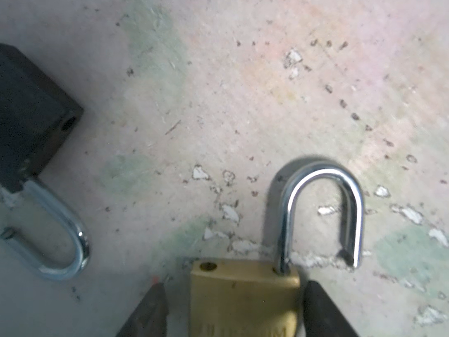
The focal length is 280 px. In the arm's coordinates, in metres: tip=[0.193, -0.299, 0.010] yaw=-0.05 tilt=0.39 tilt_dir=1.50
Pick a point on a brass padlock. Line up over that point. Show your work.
Brass padlock: at (245, 296)
Spot straight below the gripper: (231, 296)
Offset right in the picture ~ 0.005 m
Offset up in the picture ~ 0.004 m
Picture right, in the arm's axes = (cos(yaw), sin(yaw)) = (cos(-0.05), sin(-0.05)) = (0.999, -0.050)
Picture up, in the arm's axes = (-sin(yaw), cos(yaw)) = (0.050, 0.999)
Move = offset right * picture right + offset up * picture up = 0.005 * (0.999, -0.050) + 0.004 * (0.050, 0.999) = (0.005, 0.004) m
Target = tip + move = (0.193, -0.299) + (0.005, 0.004) = (0.198, -0.295) m
Length of the move = sqrt(0.005**2 + 0.004**2) = 0.006 m
Lined up to begin with (within 0.02 m)? 0.006 < 0.02, so yes
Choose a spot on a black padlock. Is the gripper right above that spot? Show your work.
Black padlock: at (8, 117)
Spot straight below the gripper: (231, 296)
Offset right in the picture ~ -0.064 m
Offset up in the picture ~ 0.057 m
Picture right, in the arm's axes = (cos(yaw), sin(yaw)) = (cos(-0.05), sin(-0.05)) = (0.999, -0.050)
Picture up, in the arm's axes = (-sin(yaw), cos(yaw)) = (0.050, 0.999)
Move = offset right * picture right + offset up * picture up = -0.064 * (0.999, -0.050) + 0.057 * (0.050, 0.999) = (-0.061, 0.060) m
Target = tip + move = (0.193, -0.299) + (-0.061, 0.060) = (0.132, -0.239) m
Length of the move = sqrt((-0.061)**2 + 0.060**2) = 0.086 m
Lined up (within 0.02 m)? 0.086 >= 0.02, so no
